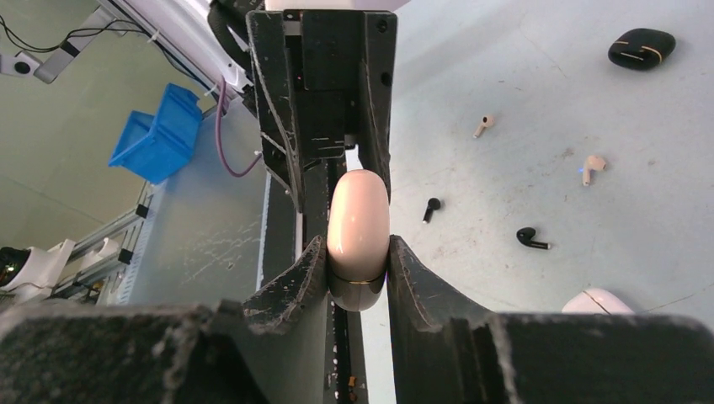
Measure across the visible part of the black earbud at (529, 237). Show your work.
Real size ≈ 2.4 cm
Opposite edges: (521, 229), (539, 248)
Size in the image = √((539 - 521)² + (248 - 229)²) = 26 px
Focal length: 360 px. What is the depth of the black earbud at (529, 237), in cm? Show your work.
Depth = focal length × real size / size in the image = 360 × 2.4 / 26 = 33.2 cm
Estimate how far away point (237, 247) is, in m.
0.589
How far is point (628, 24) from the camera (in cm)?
42.2
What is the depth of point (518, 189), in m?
0.387
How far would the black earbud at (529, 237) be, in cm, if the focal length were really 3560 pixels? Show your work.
Depth = focal length × real size / size in the image = 3560 × 2.4 / 26 = 328.6 cm
